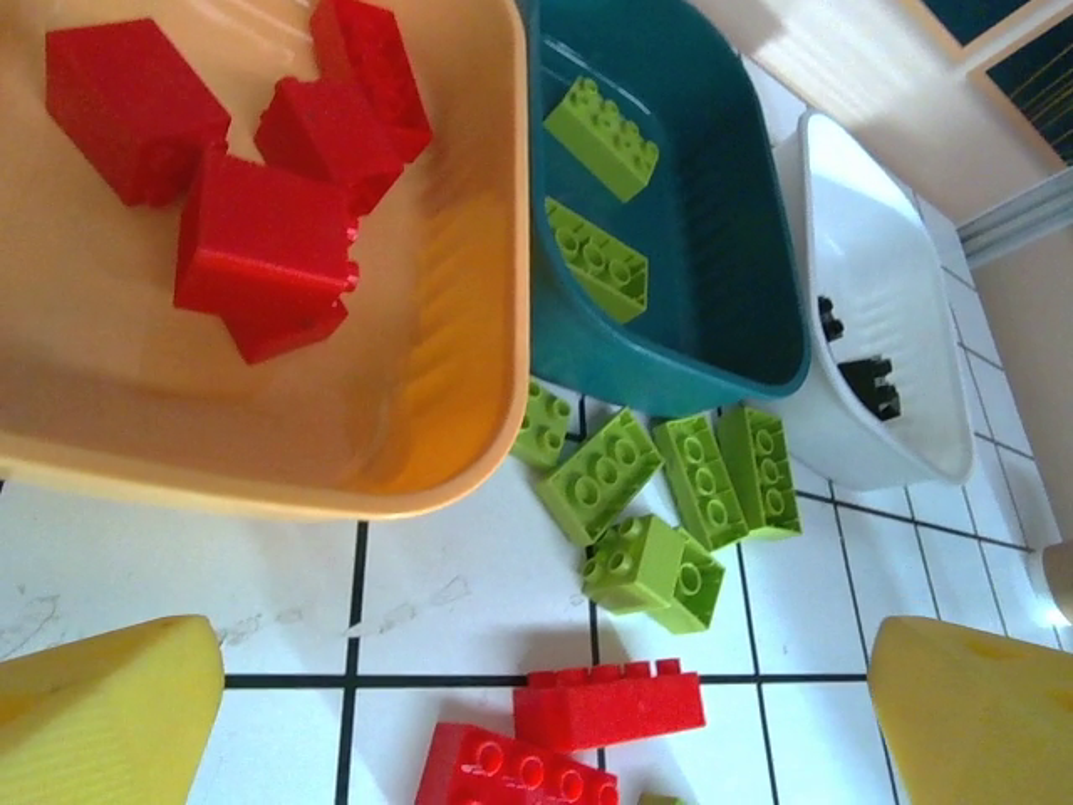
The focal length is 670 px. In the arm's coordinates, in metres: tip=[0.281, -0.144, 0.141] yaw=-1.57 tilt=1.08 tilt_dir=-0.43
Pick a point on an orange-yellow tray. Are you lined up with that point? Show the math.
Orange-yellow tray: at (488, 336)
Going straight down, the gripper lands at: (260, 692)
Offset right in the image ~ 0.037 m
Offset up in the image ~ 0.105 m
Image right, in the arm's axes = (cos(yaw), sin(yaw)) = (cos(-1.57), sin(-1.57)) = (0.001, -1.000)
Image up, in the arm's axes = (-sin(yaw), cos(yaw)) = (1.000, 0.001)
Move = offset right * image right + offset up * image up = 0.037 * (0.001, -1.000) + 0.105 * (1.000, 0.001) = (0.105, -0.037) m
Goal = tip + move = (0.281, -0.144) + (0.105, -0.037) = (0.386, -0.181) m
Distance to move = sqrt(0.105**2 + (-0.037)**2) = 0.111 m
Lined up (within 0.02 m)? 0.111 >= 0.02, so no
